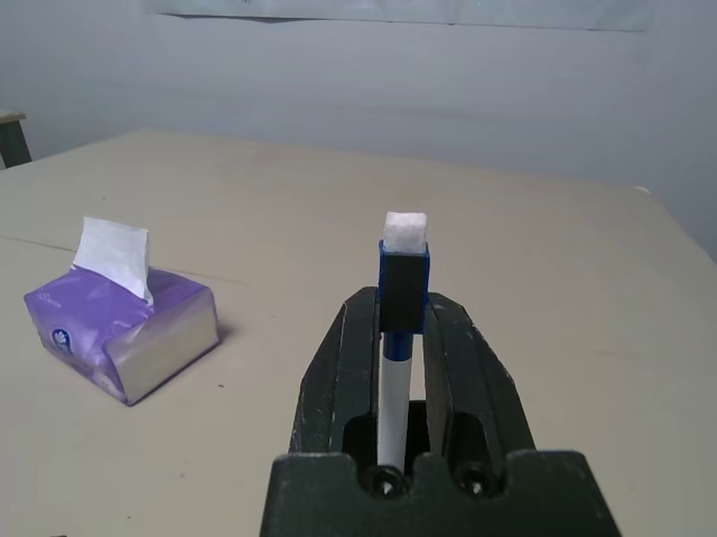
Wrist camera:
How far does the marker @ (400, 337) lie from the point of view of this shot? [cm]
12.2 cm.

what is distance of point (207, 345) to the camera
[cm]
39.3 cm.

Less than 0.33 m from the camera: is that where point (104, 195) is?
Nope.

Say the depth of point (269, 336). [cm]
42.3 cm.

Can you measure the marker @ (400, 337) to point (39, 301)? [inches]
13.8 in.

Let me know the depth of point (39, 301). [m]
0.351 m.

